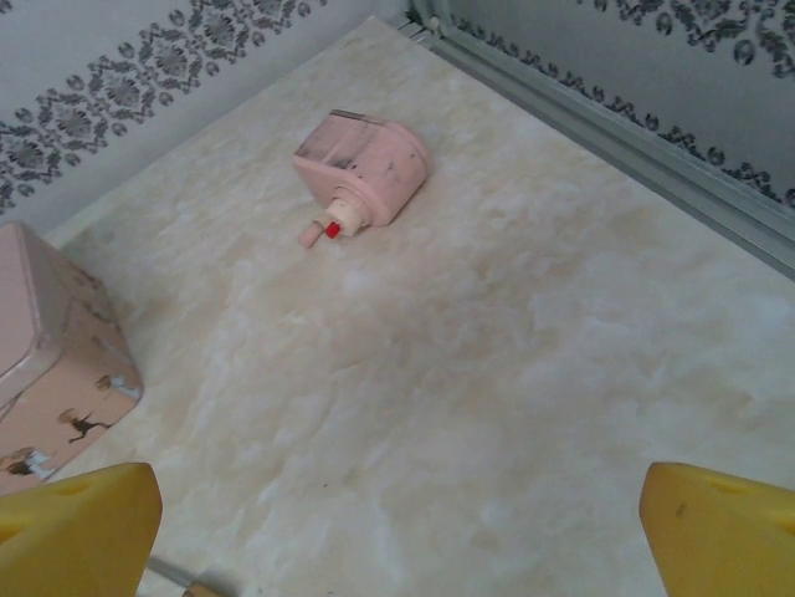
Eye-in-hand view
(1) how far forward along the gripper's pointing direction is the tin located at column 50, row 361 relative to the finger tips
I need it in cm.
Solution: ~18.3 cm
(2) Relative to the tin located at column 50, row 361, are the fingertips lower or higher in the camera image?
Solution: lower
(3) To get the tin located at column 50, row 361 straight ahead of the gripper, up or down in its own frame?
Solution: down
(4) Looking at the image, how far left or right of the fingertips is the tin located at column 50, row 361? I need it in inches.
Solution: left: 8.3 in
